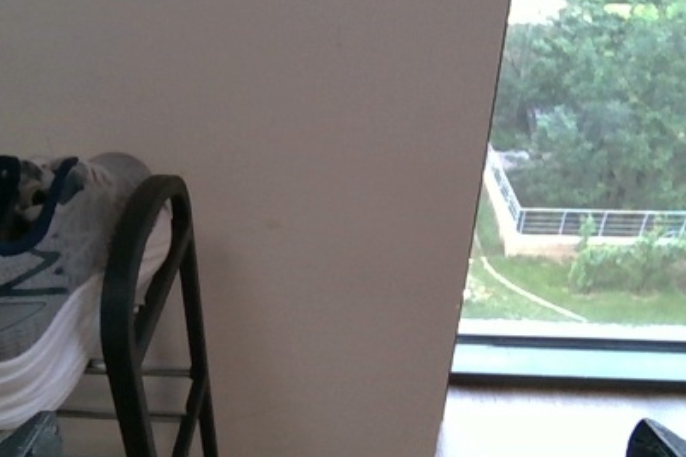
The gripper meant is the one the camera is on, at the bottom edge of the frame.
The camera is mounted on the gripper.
fingertip-to-sneaker at column 5, row 271 lateral offset (cm; positive means left): 15.3
end effector to the sneaker at column 5, row 271 axial (cm): 22.7
